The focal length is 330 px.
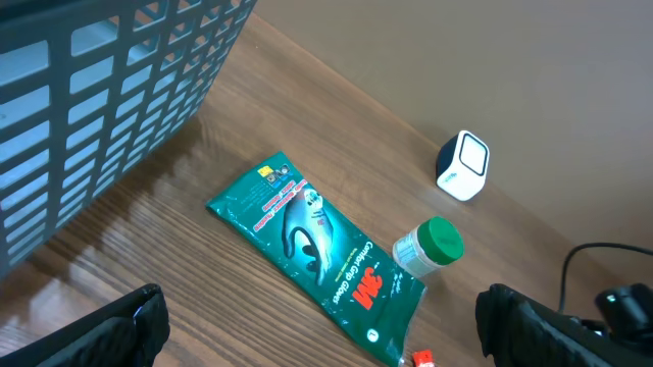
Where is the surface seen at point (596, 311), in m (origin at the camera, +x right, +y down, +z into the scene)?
(0.611, 0.290, 0.746)

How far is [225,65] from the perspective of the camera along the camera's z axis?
552mm

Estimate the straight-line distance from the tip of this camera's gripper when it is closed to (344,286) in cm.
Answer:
32.8

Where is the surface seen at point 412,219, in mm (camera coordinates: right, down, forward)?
(148, 62, 582)

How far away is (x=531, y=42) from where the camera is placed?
2.010 feet

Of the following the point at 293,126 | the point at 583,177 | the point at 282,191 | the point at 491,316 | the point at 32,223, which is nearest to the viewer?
the point at 491,316

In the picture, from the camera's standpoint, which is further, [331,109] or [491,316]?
[331,109]

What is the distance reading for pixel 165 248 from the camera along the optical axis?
1.104 ft

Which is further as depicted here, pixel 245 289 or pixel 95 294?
pixel 245 289

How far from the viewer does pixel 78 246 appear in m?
0.297

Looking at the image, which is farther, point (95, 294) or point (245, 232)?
point (245, 232)

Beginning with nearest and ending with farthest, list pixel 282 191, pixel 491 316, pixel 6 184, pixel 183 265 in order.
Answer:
1. pixel 491 316
2. pixel 6 184
3. pixel 183 265
4. pixel 282 191

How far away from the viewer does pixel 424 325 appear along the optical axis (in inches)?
18.05

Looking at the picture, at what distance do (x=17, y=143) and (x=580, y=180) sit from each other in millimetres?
965

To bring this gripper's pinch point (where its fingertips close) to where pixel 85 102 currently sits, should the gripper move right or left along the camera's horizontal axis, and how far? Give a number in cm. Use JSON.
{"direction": "left", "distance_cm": 14.6}

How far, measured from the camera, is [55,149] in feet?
0.635

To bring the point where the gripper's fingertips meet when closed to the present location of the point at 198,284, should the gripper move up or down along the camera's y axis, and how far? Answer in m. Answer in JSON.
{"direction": "down", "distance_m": 0.068}

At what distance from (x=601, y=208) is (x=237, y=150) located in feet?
2.876

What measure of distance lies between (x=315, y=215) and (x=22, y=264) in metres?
0.292

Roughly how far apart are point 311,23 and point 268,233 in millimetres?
495

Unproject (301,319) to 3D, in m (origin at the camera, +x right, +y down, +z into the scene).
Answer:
(-0.030, 0.152, 0.370)

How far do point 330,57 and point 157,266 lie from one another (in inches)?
22.29

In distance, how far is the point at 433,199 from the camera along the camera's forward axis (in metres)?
0.653

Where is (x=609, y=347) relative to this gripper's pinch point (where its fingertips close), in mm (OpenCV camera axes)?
(53, -4, -35)

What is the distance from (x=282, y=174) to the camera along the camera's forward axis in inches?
17.72

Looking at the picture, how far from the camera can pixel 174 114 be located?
0.358m

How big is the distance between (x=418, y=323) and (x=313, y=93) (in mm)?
441
